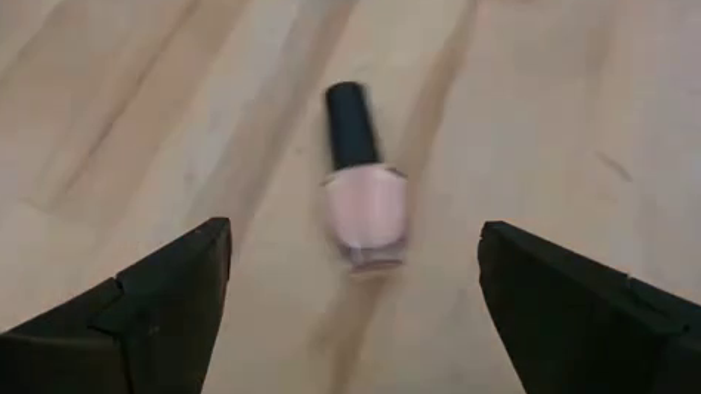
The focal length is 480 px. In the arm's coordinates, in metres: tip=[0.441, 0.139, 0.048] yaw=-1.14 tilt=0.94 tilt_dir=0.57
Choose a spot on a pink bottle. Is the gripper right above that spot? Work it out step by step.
Pink bottle: at (363, 188)
Where the gripper would land: (363, 289)
Offset right in the image ≈ 0.003 m
Offset up in the image ≈ 0.026 m
Image right, in the arm's axes = (cos(yaw), sin(yaw)) = (cos(-1.14), sin(-1.14)) = (0.418, -0.909)
Image up, in the arm's axes = (-sin(yaw), cos(yaw)) = (0.909, 0.418)
Move = offset right × image right + offset up × image up = 0.003 × (0.418, -0.909) + 0.026 × (0.909, 0.418) = (0.025, 0.008) m
Target = tip + move = (0.441, 0.139) + (0.025, 0.008) = (0.466, 0.147) m
Distance to move = √(0.025² + 0.008²) = 0.026 m
Lined up (within 0.02 m)? 0.026 ≥ 0.02, so no
